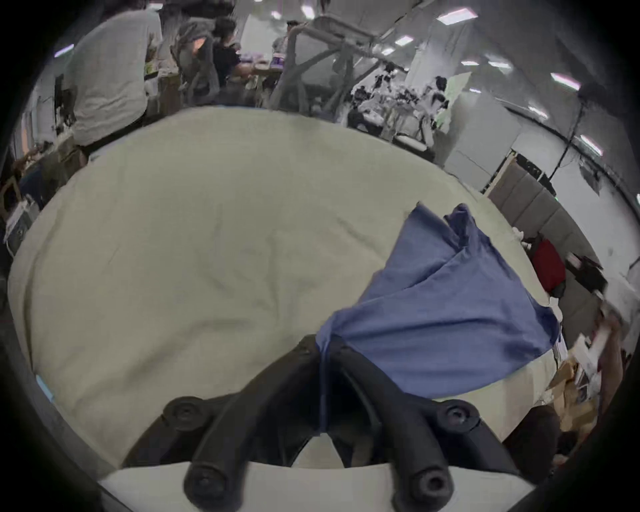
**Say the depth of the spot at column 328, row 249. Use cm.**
24 centimeters

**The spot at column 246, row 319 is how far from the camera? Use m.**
0.16 meters

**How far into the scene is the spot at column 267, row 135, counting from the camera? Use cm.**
47 centimeters

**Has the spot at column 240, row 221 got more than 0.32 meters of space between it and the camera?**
no

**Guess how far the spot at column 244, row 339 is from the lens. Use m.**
0.15 meters

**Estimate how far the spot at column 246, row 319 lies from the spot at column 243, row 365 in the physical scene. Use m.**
0.04 meters

